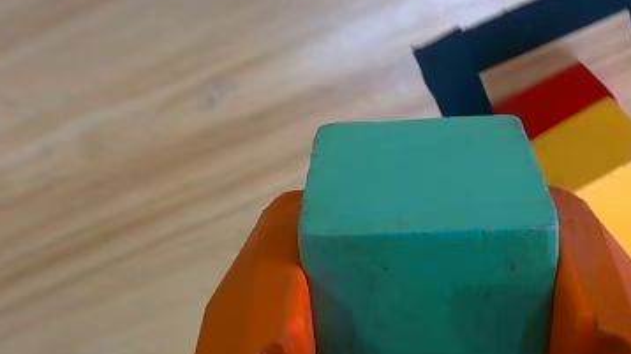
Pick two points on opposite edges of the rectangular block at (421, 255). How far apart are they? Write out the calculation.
True span ~ 4.1 cm
Edge pixels: (302, 262), (556, 248)
Span in pixels = sqrt((556 - 302)**2 + (262 - 248)**2) = 254 px
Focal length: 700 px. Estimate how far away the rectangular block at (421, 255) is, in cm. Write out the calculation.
Depth = focal length * true span / span in pixels = 700 * 4.1 / 254 = 11.3 cm
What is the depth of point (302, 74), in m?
0.268
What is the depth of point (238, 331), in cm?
10.2
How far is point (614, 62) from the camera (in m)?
0.277
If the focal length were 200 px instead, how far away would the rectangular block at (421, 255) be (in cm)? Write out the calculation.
Depth = focal length * true span / span in pixels = 200 * 4.1 / 254 = 3.2 cm
